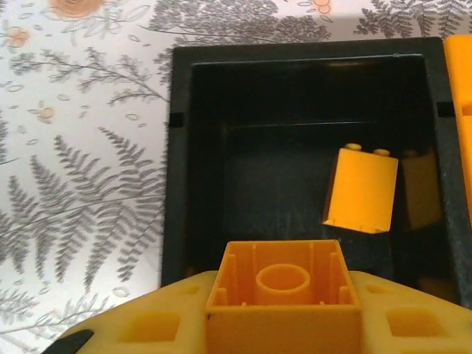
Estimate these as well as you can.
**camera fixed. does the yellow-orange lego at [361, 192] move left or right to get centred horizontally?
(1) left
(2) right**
1

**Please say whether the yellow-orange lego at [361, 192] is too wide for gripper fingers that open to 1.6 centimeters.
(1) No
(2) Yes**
2

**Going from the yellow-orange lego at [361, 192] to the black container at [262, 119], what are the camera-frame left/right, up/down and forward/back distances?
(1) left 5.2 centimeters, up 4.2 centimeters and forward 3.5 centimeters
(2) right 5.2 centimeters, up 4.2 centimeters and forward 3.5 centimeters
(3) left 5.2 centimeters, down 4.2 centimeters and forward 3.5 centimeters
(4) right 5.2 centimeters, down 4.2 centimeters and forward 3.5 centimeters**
1

